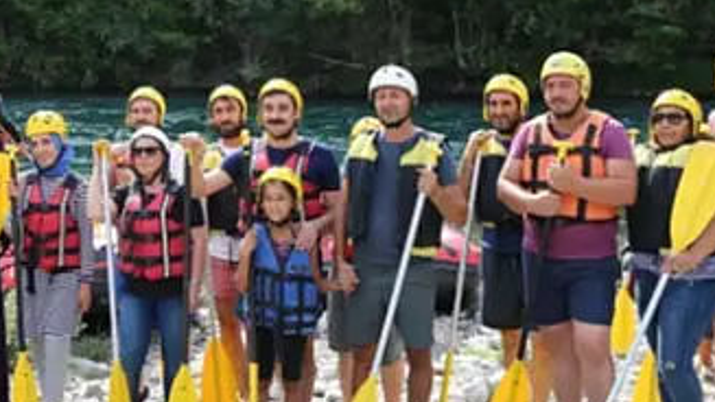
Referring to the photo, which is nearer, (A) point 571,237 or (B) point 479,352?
(A) point 571,237

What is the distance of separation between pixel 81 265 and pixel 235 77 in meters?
32.0

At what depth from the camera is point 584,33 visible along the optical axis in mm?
36883

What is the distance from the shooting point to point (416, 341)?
6036 millimetres

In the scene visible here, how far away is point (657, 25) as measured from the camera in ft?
118

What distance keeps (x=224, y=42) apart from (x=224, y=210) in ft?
106

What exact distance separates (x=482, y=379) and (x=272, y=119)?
8.44 ft

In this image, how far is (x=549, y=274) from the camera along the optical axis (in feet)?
19.3

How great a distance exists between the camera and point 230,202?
6.75m

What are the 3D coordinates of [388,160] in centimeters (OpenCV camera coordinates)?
(13, -17, 598)

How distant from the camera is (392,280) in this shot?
602 cm

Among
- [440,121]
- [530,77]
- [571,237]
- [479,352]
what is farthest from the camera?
[530,77]

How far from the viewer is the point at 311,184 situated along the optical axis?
20.1 ft

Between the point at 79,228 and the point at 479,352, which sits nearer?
the point at 79,228

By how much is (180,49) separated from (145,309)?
32.2 m

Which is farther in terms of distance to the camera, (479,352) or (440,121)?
(440,121)

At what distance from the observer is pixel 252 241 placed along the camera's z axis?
5905 millimetres

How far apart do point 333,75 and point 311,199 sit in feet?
104

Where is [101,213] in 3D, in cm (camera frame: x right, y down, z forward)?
(-119, 5, 644)

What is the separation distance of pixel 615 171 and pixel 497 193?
56cm

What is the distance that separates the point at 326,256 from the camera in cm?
625

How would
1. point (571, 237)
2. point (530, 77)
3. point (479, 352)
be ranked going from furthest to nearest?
1. point (530, 77)
2. point (479, 352)
3. point (571, 237)

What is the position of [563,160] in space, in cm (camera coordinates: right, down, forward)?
(84, -16, 577)
